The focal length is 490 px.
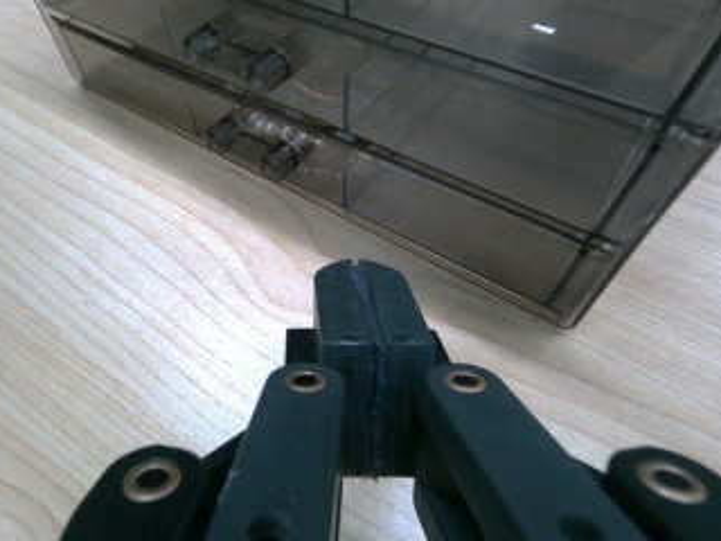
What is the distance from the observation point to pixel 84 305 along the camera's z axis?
0.15 metres

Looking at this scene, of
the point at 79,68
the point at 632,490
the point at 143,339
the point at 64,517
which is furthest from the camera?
the point at 79,68

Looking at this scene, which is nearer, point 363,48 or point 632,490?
point 632,490

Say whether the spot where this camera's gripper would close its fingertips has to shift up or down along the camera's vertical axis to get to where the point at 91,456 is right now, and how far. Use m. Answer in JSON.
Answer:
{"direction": "down", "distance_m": 0.043}

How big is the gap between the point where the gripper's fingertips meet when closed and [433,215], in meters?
0.05

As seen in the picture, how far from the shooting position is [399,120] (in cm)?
13.2

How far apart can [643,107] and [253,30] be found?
0.325 ft

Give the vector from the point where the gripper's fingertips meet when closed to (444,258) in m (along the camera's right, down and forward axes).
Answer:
(0.029, -0.013, 0.049)

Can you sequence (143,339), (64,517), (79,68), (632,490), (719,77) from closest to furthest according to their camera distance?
(632,490)
(719,77)
(64,517)
(143,339)
(79,68)

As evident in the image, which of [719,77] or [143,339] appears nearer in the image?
[719,77]

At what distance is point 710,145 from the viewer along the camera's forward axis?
0.10m

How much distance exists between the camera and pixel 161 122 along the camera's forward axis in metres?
0.20

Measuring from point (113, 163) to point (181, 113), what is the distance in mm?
36

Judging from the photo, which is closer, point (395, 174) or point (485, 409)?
point (485, 409)

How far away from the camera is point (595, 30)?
0.304ft

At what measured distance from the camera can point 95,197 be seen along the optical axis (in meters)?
0.18

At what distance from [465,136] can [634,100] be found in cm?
3.7

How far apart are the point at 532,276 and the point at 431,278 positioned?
0.03m

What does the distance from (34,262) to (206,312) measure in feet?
0.23

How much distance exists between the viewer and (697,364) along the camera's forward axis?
148 mm

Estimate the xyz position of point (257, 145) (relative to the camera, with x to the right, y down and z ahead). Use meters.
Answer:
(-0.036, -0.043, 0.167)

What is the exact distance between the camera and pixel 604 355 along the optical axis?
5.85 inches

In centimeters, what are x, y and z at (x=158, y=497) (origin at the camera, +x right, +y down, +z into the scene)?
(-2.2, 2.4, 5.0)

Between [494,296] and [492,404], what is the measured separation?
9.6cm

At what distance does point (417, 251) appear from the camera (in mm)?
166

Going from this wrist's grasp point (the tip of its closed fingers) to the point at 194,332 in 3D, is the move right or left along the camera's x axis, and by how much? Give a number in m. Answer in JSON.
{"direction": "left", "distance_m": 0.049}

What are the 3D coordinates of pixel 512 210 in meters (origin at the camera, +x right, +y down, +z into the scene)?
(0.039, -0.016, 0.132)
